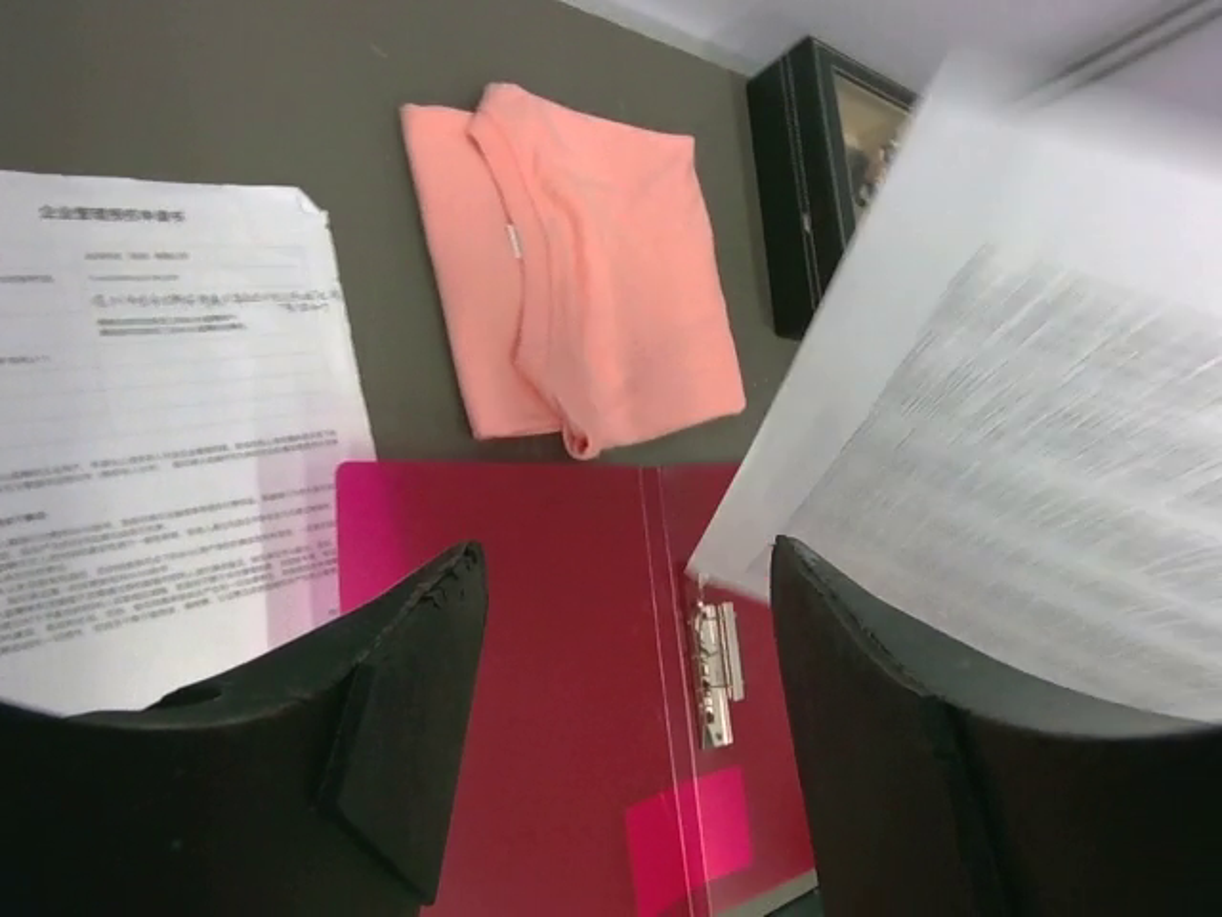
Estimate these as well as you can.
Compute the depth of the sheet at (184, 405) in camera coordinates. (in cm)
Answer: around 37.4 cm
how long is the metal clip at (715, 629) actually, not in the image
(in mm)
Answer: around 101 mm
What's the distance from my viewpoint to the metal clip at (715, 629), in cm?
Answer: around 54.7 cm
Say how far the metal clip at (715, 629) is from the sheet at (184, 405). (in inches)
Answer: around 14.6 in
